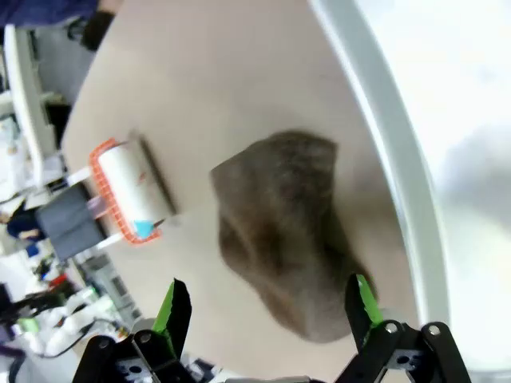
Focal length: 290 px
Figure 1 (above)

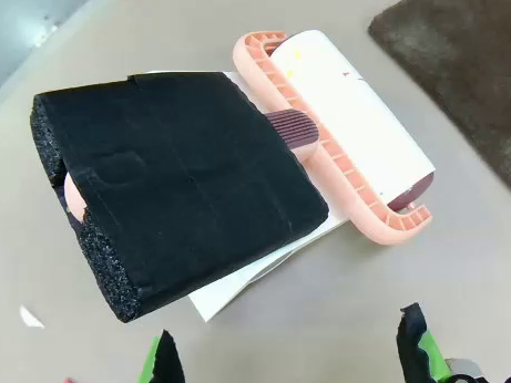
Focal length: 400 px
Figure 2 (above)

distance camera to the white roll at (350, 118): 18 cm
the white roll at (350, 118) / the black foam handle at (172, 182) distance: 10 cm
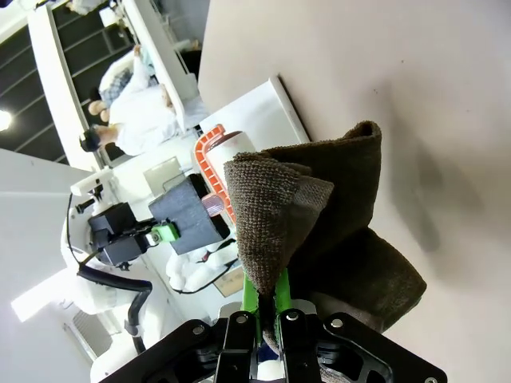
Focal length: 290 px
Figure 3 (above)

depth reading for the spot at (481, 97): 11 cm
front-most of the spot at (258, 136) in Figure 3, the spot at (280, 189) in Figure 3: the spot at (280, 189) in Figure 3
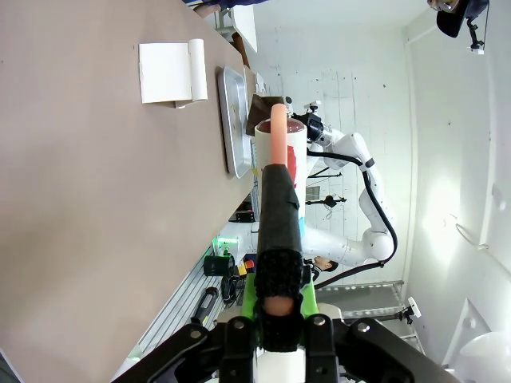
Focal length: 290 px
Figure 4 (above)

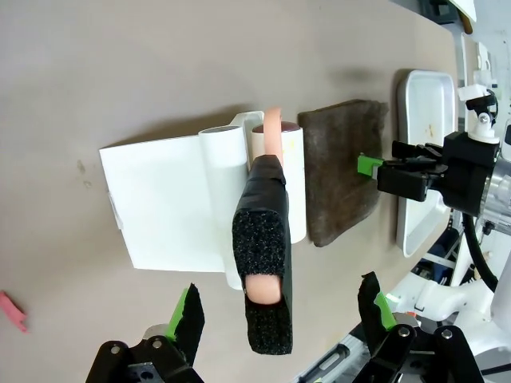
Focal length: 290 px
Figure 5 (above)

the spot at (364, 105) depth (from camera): 34 cm
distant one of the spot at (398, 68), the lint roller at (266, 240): the spot at (398, 68)
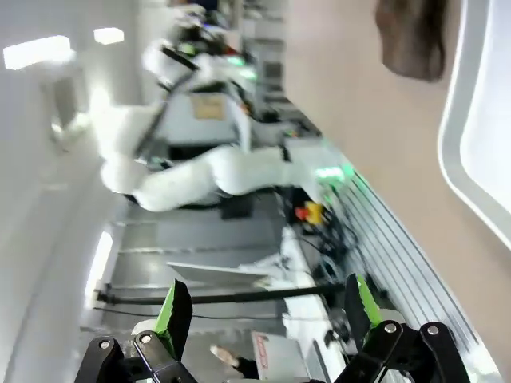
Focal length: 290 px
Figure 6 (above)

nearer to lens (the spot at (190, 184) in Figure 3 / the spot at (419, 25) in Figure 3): the spot at (419, 25) in Figure 3
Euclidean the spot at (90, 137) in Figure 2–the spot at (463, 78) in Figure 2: 22 cm
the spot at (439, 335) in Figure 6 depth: 7 cm
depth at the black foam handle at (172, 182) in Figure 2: 12 cm
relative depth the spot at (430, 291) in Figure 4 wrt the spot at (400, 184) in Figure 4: -70 cm
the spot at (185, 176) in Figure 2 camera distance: 12 cm
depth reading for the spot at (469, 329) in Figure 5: 58 cm
